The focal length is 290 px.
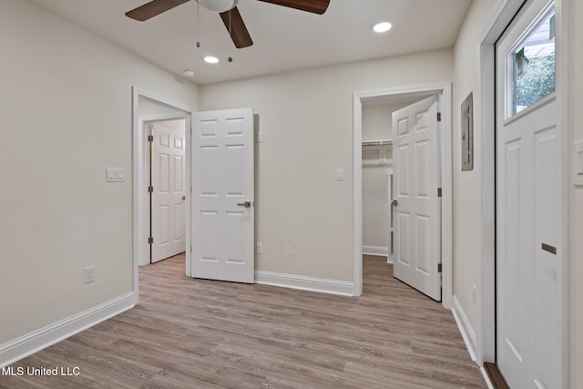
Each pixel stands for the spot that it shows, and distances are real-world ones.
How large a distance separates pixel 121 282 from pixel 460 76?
11.5 feet

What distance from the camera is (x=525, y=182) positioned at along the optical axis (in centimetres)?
141

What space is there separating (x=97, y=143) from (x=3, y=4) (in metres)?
1.01

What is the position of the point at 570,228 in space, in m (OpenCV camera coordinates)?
(0.88, 0.11, 0.91)

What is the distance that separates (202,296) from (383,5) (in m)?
3.04

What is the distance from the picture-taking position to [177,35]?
248 cm

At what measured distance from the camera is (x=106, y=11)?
213 cm

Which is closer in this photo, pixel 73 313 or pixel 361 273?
pixel 73 313

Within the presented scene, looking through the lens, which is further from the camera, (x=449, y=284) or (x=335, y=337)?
(x=449, y=284)

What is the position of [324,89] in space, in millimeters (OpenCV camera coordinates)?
(361, -1138, 3127)

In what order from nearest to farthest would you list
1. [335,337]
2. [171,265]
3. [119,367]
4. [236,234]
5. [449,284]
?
[119,367]
[335,337]
[449,284]
[236,234]
[171,265]

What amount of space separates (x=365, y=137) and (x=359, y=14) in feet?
9.06

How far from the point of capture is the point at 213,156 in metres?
3.48

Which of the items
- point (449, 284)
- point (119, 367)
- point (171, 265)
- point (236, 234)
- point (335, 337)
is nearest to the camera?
point (119, 367)

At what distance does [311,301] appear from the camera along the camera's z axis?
2.85 metres

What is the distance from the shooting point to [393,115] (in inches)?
139

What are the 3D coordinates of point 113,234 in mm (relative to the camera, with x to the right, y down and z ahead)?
(-1613, 363, 2607)

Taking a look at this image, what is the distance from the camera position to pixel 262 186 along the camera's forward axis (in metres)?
3.39

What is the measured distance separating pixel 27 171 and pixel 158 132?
2.53 metres

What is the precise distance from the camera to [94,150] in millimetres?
2424

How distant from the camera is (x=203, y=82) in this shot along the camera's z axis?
11.8ft

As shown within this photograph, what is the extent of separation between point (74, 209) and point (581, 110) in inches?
117

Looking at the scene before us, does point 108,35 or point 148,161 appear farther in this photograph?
point 148,161
